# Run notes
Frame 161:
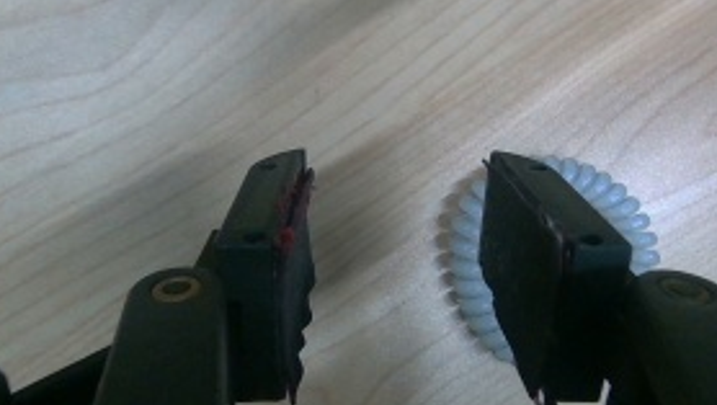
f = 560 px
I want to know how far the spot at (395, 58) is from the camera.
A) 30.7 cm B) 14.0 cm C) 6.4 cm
B

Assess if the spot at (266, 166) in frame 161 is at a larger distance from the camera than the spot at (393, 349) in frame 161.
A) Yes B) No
B

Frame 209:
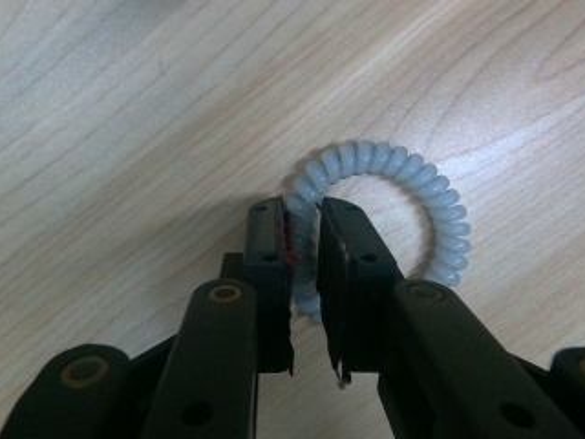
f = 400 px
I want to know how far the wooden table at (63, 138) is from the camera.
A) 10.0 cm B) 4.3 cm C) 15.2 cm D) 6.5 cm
A

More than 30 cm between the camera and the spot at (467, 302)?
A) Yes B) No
B

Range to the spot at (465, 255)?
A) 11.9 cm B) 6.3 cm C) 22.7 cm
A

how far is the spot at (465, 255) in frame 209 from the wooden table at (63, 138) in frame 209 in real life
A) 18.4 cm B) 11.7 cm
B

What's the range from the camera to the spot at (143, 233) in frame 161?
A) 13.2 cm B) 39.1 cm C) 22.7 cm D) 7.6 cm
A

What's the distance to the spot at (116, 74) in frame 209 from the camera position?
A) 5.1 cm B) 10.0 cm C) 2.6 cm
B

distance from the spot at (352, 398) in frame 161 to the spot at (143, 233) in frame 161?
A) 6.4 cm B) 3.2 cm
A

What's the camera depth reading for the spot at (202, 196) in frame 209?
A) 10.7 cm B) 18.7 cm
A

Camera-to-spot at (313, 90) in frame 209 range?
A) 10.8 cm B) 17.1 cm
A

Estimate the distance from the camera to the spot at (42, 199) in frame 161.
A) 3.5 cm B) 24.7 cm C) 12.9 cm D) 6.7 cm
C

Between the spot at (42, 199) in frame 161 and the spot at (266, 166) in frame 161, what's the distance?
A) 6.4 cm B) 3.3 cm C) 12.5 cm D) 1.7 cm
A

